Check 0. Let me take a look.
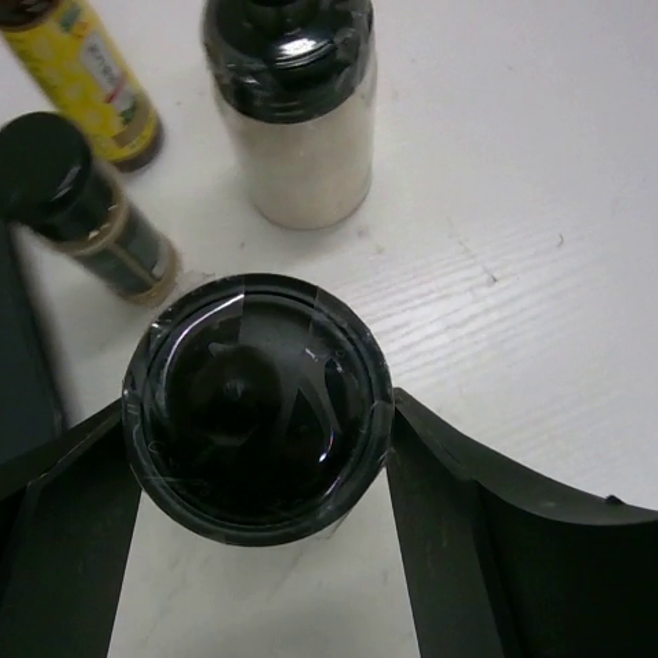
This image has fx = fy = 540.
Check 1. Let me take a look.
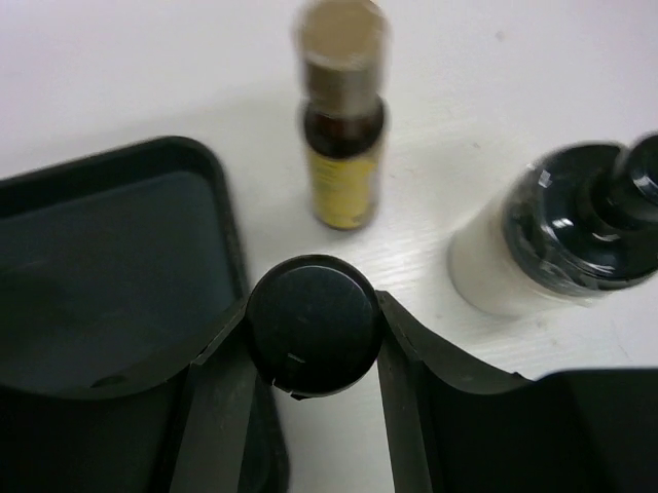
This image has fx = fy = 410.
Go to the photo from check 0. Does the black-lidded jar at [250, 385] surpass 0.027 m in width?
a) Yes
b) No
a) Yes
